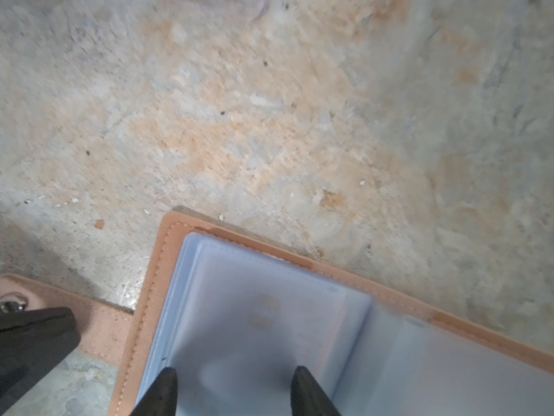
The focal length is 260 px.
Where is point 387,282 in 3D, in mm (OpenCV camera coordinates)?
(42, 27, 110)

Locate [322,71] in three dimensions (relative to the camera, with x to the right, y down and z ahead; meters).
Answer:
(0.015, -0.045, 0.102)

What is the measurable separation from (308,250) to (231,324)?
1.57 inches

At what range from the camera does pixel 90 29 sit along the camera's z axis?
0.088m

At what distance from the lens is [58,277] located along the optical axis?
90 mm

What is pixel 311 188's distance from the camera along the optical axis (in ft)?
0.339

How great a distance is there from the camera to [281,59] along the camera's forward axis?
0.326ft

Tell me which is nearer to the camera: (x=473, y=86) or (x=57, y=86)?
(x=57, y=86)

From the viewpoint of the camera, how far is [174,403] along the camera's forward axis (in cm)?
8.0

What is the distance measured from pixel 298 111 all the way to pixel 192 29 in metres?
0.047

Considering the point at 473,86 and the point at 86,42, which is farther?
the point at 473,86

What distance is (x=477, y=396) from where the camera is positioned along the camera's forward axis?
114mm

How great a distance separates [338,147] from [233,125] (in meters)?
0.039

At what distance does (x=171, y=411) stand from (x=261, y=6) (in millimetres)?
130

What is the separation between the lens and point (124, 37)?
0.090 m

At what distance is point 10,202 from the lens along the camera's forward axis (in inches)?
3.39

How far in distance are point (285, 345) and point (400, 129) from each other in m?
0.086

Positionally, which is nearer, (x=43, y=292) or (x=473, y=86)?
(x=43, y=292)

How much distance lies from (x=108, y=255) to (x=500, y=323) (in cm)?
15.6

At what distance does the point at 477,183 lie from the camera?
0.368 ft

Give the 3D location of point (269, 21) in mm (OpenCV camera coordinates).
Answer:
(-4, -60, 98)
